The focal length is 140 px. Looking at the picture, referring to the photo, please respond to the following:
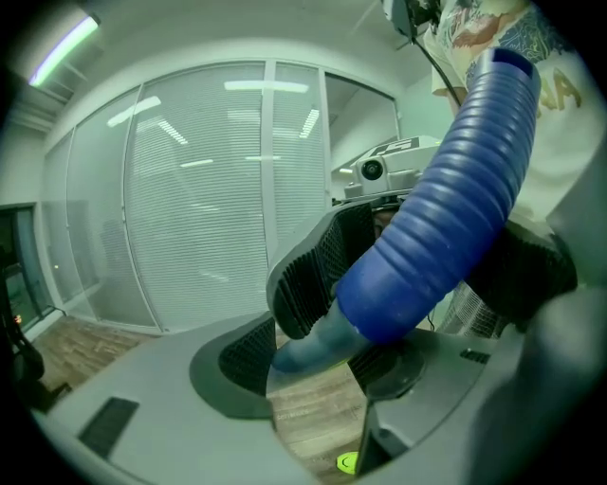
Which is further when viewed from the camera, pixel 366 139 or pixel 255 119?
pixel 366 139

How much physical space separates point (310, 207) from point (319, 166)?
34.3cm

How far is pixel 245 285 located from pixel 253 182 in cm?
80.3

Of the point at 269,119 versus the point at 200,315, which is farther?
the point at 200,315

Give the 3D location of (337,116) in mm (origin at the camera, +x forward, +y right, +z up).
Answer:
(2872, 752, 3195)

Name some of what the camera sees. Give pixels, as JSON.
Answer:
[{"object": "blue handle", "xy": [446, 217]}]

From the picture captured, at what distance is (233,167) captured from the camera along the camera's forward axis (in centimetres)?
88.8

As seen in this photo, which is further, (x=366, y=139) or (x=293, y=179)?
(x=366, y=139)

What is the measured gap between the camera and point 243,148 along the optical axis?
2.869 ft

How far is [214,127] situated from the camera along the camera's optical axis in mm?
775

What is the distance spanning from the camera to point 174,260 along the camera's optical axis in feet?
2.892

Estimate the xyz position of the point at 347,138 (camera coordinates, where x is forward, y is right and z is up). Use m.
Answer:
(2.818, 0.930, 2.402)

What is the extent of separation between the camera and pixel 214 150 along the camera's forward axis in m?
0.819

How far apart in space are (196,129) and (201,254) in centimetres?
95.5

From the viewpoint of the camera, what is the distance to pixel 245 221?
986mm

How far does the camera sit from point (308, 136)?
38.51 inches

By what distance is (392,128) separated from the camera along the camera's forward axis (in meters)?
1.695

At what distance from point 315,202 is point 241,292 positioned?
947 mm
